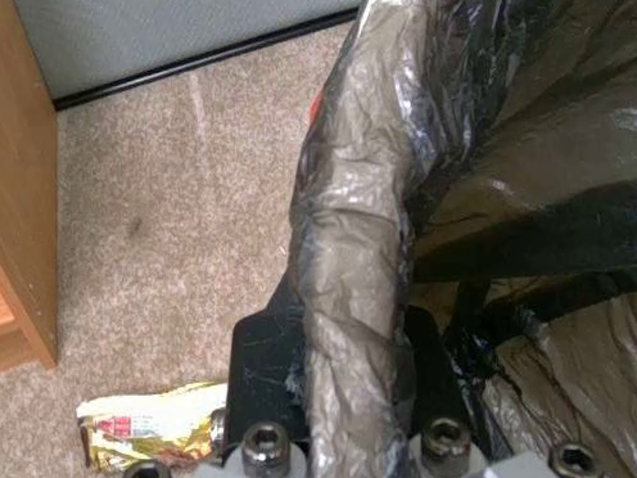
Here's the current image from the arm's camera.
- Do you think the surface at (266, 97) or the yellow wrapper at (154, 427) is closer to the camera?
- the yellow wrapper at (154, 427)
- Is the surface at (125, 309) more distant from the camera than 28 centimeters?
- yep
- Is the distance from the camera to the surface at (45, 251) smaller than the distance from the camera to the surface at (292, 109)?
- yep
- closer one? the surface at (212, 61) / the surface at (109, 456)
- the surface at (109, 456)
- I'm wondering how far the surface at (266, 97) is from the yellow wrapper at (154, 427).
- 38.5 centimeters
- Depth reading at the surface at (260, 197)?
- 76.0 centimeters
